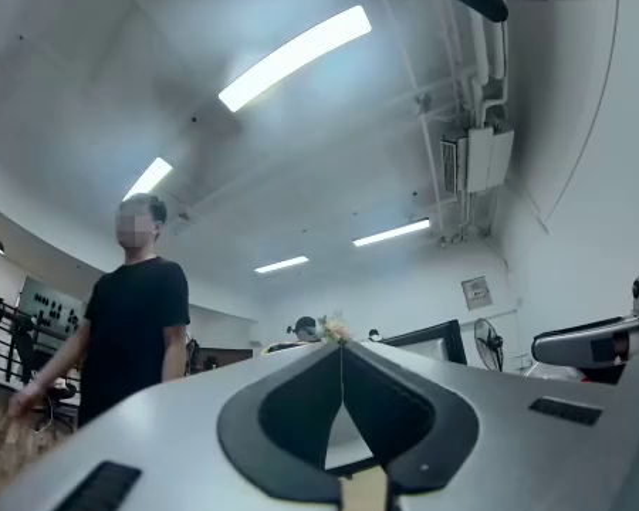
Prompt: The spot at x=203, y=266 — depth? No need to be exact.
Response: 4.7 m.

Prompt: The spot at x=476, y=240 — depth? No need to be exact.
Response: 3.6 m.

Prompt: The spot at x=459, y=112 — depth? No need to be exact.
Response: 1.7 m.

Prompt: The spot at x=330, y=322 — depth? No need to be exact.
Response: 0.8 m.

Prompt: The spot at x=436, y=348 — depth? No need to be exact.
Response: 0.5 m.

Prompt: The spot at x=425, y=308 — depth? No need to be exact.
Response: 3.8 m.

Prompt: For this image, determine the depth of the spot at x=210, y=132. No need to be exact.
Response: 2.4 m.

